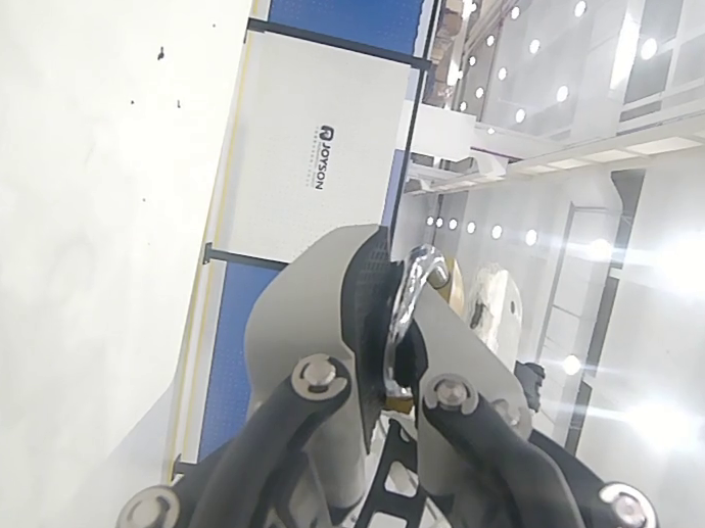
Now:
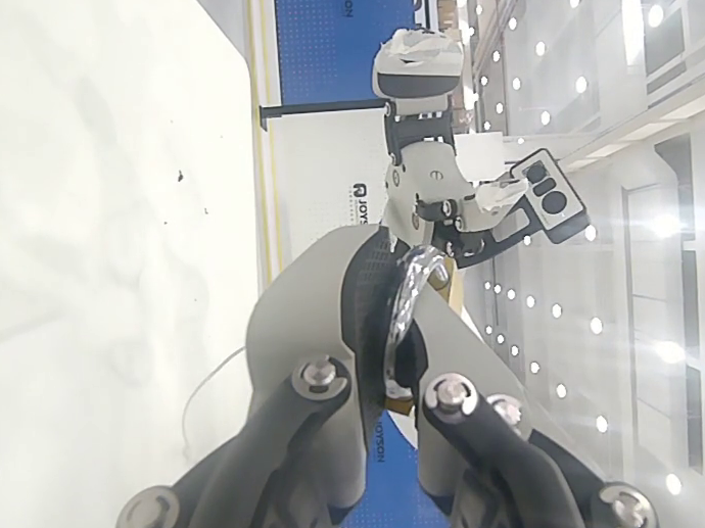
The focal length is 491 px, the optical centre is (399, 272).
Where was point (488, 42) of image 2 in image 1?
[487, 24]
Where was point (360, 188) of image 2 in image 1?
[327, 131]
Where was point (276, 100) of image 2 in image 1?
[263, 13]
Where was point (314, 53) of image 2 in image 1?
out of view
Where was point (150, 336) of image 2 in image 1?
[85, 229]
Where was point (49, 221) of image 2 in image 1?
out of view
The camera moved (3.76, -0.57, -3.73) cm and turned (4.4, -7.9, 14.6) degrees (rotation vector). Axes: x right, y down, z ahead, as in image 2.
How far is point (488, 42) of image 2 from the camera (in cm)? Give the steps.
In image 1: (487, 24)
Lens distortion: small
With the camera's turn undone = (487, 24) rotated by (-4.4, 7.9, -14.6) degrees = (493, 42)
Disparity in x = 493 - 488 = 5 px, too small to triangulate
Estimated depth ≈ 701.0 cm
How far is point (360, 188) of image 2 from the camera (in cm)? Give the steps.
In image 1: (327, 131)
Lens distortion: small
With the camera's turn undone = (327, 131) rotated by (-4.4, 7.9, -14.6) degrees = (368, 186)
Disparity in x = 368 - 360 = 8 px, too small to triangulate
Estimated depth ≈ 327.5 cm
